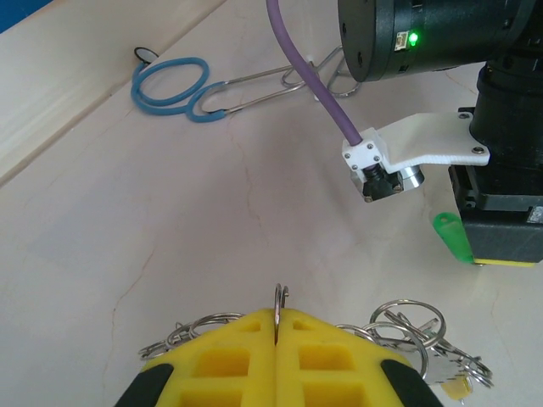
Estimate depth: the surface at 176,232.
34.0 cm
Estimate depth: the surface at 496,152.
17.4 cm
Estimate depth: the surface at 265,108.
41.8 cm
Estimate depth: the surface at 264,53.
48.9 cm
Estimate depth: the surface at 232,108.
42.4 cm
